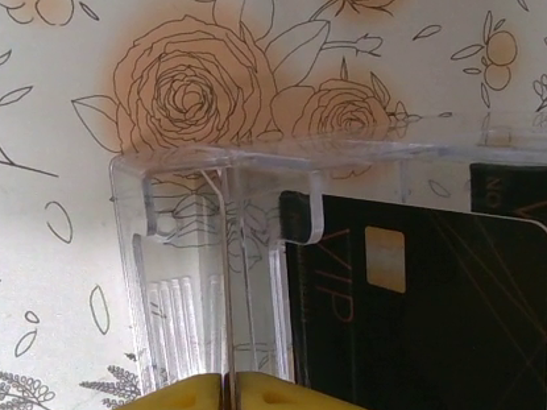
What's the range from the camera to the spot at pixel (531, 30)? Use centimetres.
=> 15.4 centimetres.
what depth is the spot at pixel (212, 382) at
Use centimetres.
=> 8.4 centimetres.
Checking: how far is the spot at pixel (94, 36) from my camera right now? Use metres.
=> 0.116 metres.
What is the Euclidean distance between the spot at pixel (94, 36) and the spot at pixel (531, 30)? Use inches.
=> 4.8 inches.
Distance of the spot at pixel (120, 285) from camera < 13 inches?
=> Yes.
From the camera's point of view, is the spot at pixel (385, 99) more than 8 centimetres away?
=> Yes.
